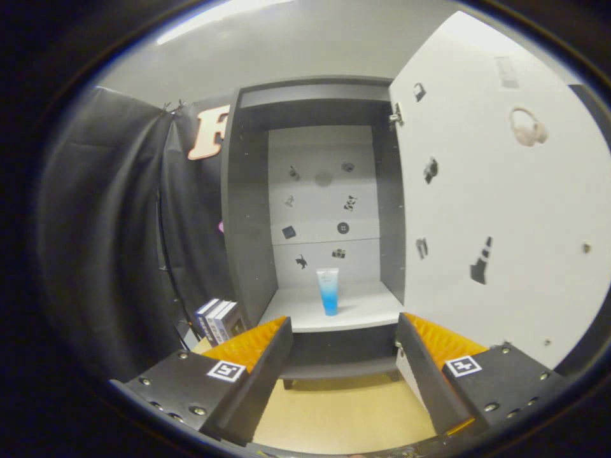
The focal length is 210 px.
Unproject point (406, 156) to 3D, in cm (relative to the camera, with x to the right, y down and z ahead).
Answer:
(17.2, -15.2, 31.8)

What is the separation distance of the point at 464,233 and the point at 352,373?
1.527 ft

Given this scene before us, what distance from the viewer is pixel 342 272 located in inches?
25.16

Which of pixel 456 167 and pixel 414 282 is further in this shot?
pixel 414 282

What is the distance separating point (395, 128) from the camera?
34.9cm

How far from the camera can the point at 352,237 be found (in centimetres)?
63.3

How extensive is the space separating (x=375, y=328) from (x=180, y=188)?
3.322 ft

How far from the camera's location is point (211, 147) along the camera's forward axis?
774 mm

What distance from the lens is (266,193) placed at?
634 mm

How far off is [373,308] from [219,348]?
41.3 centimetres

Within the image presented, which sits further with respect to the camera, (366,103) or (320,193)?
(320,193)

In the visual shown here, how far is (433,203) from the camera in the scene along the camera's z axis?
0.833ft

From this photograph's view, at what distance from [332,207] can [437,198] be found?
1.346 feet

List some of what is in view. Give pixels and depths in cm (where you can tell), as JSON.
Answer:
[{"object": "light wooden floor", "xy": [341, 413]}, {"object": "traffic cone", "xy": [481, 261], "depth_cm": 15.8}, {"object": "cabinet door", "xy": [506, 210], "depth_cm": 11.9}, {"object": "pale back panel", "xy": [322, 197], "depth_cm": 64.2}]

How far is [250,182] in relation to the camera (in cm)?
48.3

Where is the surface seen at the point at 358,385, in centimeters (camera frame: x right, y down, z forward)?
(12.4, 53.3, 43.3)

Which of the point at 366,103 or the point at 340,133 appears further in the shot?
the point at 340,133

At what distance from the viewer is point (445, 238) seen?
23.0 centimetres
